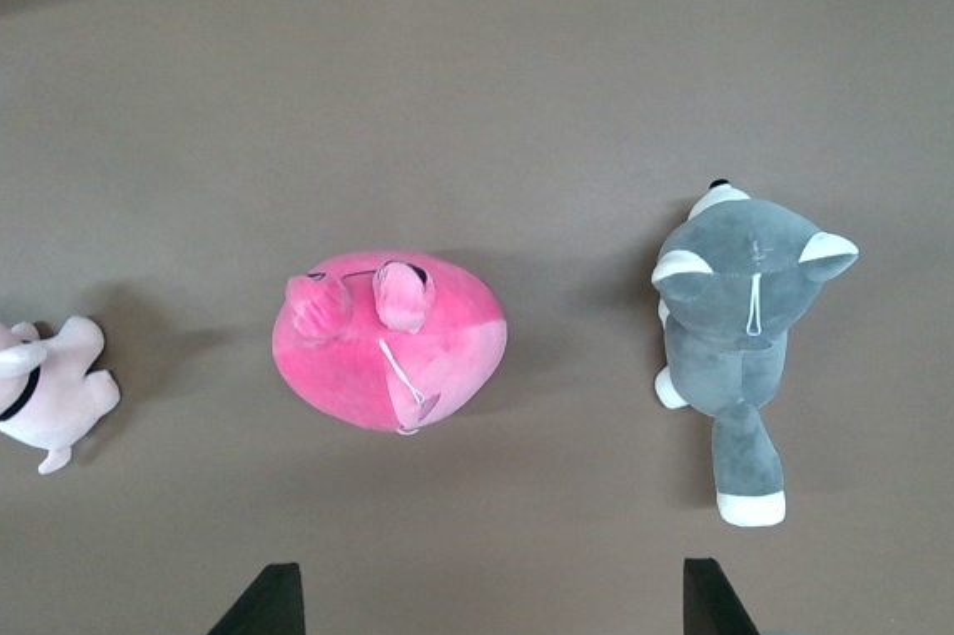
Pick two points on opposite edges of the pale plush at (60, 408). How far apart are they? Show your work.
Physical size ≈ 13.5 cm
Opposite edges: (60, 330), (60, 468)
Apparent size = 468 - 330 = 138 px
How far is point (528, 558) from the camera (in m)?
0.635
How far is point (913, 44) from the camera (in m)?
0.566
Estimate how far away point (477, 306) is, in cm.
51.7
